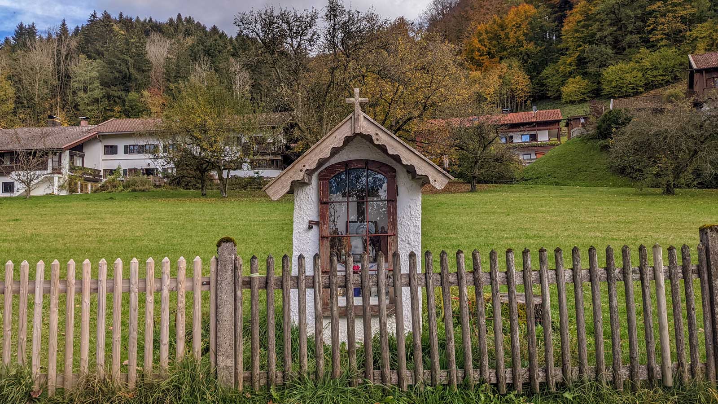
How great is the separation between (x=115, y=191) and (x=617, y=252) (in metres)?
36.7

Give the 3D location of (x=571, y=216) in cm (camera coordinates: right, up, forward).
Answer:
(875, -58, 1925)

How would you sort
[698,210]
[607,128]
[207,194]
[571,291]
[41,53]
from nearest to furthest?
1. [571,291]
2. [698,210]
3. [207,194]
4. [607,128]
5. [41,53]

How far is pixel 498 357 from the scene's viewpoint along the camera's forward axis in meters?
4.34

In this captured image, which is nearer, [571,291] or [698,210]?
[571,291]

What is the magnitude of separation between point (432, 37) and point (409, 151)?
3365cm

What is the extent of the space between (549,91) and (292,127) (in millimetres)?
58783

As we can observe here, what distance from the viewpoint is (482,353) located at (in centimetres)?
434

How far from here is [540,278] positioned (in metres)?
4.29

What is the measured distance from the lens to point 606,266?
4.41 m

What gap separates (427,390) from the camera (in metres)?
4.25

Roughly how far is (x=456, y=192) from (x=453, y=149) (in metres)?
2.94

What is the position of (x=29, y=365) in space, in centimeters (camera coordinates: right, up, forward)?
(-312, -155, 444)

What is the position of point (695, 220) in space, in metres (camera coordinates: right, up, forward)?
(12.29, -0.68, 17.09)

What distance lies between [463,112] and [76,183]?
33.9m

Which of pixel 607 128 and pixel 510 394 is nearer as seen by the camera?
pixel 510 394

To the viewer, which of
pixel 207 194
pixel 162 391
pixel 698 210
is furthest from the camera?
pixel 207 194

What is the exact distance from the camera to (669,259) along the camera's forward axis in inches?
173

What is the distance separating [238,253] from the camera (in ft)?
42.1

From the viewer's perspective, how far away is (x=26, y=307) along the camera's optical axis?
4.25 meters

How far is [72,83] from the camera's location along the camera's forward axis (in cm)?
6241

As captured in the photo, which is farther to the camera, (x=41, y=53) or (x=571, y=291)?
(x=41, y=53)

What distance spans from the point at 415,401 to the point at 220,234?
13.2 meters
